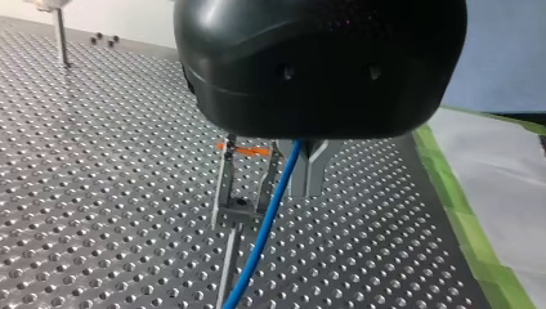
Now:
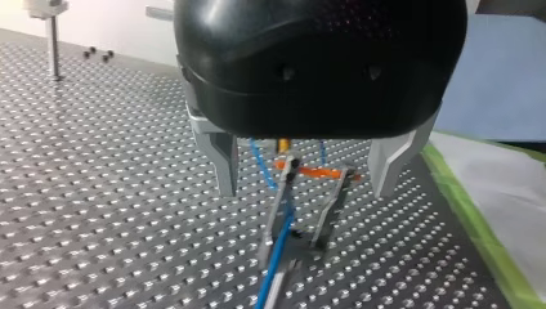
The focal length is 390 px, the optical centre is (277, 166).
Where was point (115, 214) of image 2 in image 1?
[114, 188]
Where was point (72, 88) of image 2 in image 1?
[80, 74]
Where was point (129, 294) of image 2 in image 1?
[122, 255]
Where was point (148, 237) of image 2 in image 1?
[143, 208]
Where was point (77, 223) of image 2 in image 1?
[82, 196]
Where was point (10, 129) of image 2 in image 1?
[24, 114]
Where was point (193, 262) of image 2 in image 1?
[180, 228]
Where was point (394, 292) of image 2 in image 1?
[359, 255]
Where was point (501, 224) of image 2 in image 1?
[478, 194]
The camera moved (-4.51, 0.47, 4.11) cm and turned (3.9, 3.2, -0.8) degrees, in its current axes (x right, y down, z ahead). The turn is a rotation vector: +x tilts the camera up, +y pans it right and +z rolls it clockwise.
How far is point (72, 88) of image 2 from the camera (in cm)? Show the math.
In image 1: (80, 74)
Lens distortion: small
Without the rotation = (80, 74) rotated by (-3.9, -3.2, 0.8) degrees = (56, 96)
Parallax in x = 56 - 72 = -16 px
Pixels from centre = 56 - 277 = -221 px
Depth = (focal length * move right - pixels from centre * move ahead) / parallax = (390 * (-4.51) - (-221) * 4.11) / (-16) = (-1758.9 - (-908.31)) / (-16) = -850.59 / (-16) = 53.2 cm
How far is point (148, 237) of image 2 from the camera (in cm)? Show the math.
In image 1: (143, 208)
Lens distortion: small
Without the rotation = (143, 208) rotated by (-3.9, -3.2, 0.8) degrees = (116, 234)
Parallax in x = 116 - 148 = -32 px
Pixels from centre = 116 - 277 = -161 px
Depth = (focal length * move right - pixels from centre * move ahead) / parallax = (390 * (-4.51) - (-161) * 4.11) / (-32) = (-1758.9 - (-661.71)) / (-32) = -1097.19 / (-32) = 34.3 cm
